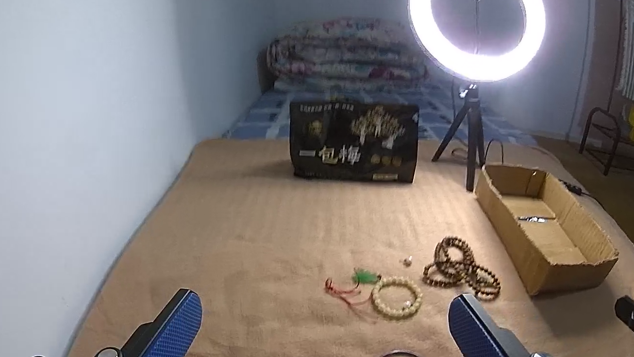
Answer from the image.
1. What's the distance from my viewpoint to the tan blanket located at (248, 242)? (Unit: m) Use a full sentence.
Relative to the camera, the tan blanket located at (248, 242) sits at a depth of 0.424 meters.
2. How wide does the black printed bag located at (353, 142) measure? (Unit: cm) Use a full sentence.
The span of the black printed bag located at (353, 142) from edge to edge is 14.5 centimeters.
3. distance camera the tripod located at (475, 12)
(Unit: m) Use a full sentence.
The camera is separated from the tripod located at (475, 12) by 0.397 meters.
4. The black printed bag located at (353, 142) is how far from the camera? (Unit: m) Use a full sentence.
The camera sees the black printed bag located at (353, 142) at a depth of 0.534 meters.
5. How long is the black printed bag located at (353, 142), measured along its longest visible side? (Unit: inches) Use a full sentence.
Measured along its longest side, the black printed bag located at (353, 142) is about 9.3 inches.
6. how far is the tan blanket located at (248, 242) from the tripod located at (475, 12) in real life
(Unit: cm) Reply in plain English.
Straight-line distance, the tripod located at (475, 12) to the tan blanket located at (248, 242): 55.3 centimeters.
